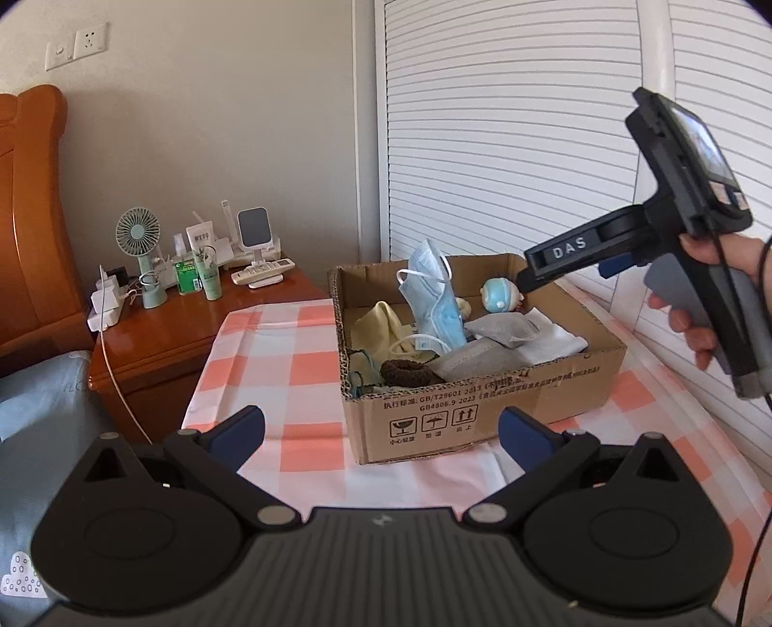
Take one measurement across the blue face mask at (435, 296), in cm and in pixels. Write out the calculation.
Real size ≈ 5.0 cm
Edge pixels: (408, 304), (453, 292)
Size in the image = √((453 - 408)² + (304 - 292)²) = 47 px
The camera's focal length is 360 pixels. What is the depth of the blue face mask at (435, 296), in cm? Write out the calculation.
Distance from the camera = focal length × real size / size in the image = 360 × 5.0 / 47 = 38.3 cm
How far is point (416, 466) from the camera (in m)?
0.28
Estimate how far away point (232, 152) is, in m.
0.79
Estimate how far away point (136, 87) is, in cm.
56.9
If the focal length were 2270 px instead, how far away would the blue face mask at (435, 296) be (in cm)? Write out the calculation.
Distance from the camera = focal length × real size / size in the image = 2270 × 5.0 / 47 = 241.5 cm
